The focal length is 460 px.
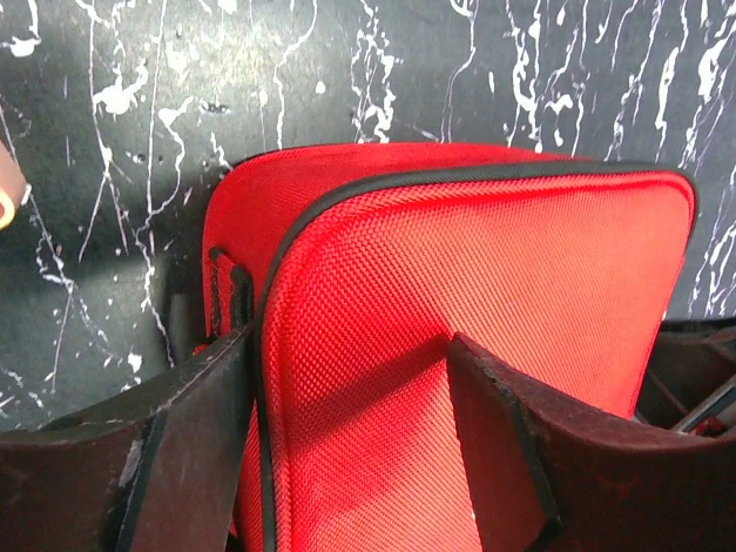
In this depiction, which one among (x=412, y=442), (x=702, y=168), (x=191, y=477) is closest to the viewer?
(x=191, y=477)

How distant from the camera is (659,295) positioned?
0.219m

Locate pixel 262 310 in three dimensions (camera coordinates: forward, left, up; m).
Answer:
(0.124, 0.029, -0.009)

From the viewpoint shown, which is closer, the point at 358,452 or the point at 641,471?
the point at 641,471

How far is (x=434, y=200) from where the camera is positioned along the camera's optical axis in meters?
0.134

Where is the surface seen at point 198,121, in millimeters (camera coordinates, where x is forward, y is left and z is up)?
(182, 68, 62)

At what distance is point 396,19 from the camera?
0.211 m

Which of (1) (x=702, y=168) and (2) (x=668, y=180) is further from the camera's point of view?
(1) (x=702, y=168)

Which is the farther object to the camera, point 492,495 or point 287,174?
point 287,174

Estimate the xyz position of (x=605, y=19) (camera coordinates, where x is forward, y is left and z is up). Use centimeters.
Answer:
(27.8, -14.3, 15.5)

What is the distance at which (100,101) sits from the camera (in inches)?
6.42

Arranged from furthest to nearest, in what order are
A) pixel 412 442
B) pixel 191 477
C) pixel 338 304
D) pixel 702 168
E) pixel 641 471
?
pixel 702 168 > pixel 412 442 > pixel 338 304 > pixel 191 477 > pixel 641 471

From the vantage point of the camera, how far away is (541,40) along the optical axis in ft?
0.848

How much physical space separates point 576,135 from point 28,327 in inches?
12.42

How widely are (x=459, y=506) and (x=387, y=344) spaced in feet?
0.268

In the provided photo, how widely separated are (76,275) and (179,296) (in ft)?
0.132

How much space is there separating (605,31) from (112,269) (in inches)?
12.01

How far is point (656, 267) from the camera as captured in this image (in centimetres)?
20.9

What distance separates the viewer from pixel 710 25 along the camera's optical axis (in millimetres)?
332

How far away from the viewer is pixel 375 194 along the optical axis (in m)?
0.126

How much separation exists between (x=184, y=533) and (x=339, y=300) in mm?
64

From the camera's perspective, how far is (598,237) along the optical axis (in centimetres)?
17.9

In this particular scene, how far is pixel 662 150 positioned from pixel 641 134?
0.036 m
